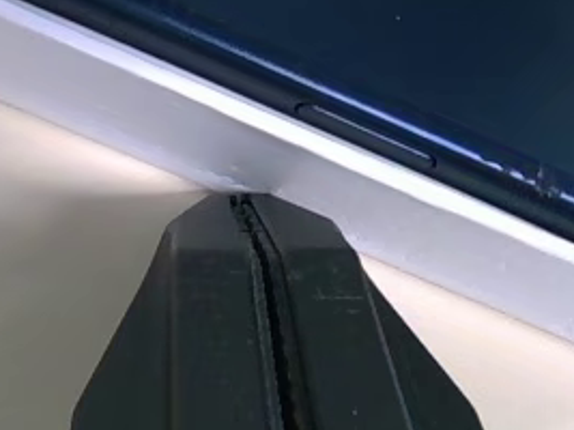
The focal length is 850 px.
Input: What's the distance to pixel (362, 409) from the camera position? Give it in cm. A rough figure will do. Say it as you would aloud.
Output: Six centimetres
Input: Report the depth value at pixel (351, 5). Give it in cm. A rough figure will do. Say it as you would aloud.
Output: Nine centimetres
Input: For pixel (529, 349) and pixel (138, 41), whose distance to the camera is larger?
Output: Pixel (529, 349)
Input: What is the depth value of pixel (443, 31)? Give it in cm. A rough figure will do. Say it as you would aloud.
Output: Ten centimetres
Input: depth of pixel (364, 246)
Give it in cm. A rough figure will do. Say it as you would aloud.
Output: Ten centimetres
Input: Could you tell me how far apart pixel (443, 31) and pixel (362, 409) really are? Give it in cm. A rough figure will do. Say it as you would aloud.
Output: Five centimetres
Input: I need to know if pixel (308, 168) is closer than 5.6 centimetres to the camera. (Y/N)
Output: N
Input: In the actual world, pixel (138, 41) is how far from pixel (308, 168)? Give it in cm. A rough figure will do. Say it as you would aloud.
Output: Two centimetres
